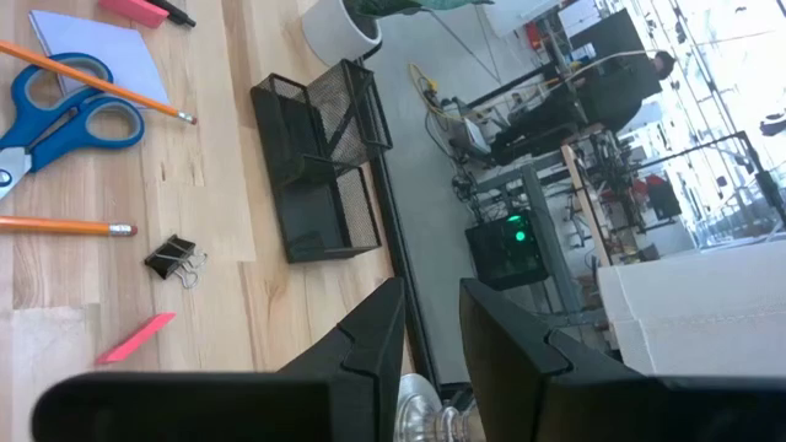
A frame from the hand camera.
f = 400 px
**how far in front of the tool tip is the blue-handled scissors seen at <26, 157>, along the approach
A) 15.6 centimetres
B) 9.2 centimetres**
A

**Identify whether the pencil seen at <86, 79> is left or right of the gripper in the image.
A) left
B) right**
A

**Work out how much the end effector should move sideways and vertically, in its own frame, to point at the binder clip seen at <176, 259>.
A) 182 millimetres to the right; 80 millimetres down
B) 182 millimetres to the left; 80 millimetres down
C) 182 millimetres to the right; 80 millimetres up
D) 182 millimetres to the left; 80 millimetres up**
B

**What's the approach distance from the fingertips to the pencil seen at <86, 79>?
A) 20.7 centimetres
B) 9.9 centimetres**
A

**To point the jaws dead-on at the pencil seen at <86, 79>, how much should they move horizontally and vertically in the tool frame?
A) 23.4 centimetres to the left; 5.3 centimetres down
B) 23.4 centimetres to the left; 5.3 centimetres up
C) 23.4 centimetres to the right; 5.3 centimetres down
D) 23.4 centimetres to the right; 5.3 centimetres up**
B

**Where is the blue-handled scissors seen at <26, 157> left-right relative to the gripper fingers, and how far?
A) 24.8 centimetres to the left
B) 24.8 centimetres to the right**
A

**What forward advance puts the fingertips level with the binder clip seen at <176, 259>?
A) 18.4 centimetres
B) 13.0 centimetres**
A

